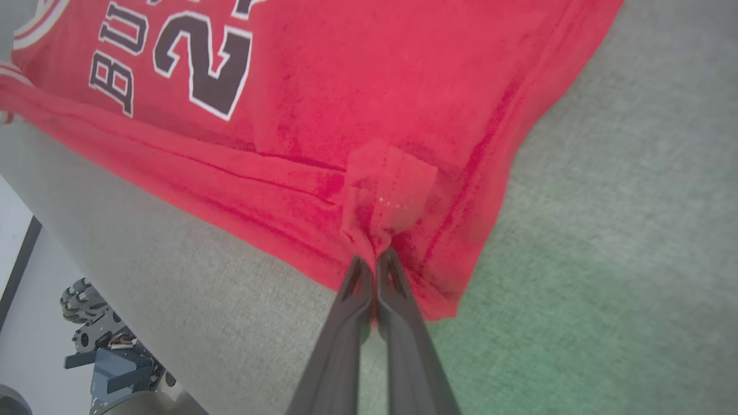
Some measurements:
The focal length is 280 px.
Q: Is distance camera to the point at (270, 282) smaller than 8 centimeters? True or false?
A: false
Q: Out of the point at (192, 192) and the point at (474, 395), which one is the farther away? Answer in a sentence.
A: My answer is the point at (192, 192).
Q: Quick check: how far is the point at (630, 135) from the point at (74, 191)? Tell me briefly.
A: About 33.4 centimeters apart.
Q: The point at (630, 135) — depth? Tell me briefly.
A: Approximately 10.1 centimeters.
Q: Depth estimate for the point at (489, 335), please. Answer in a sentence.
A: It's roughly 10.8 centimeters from the lens.
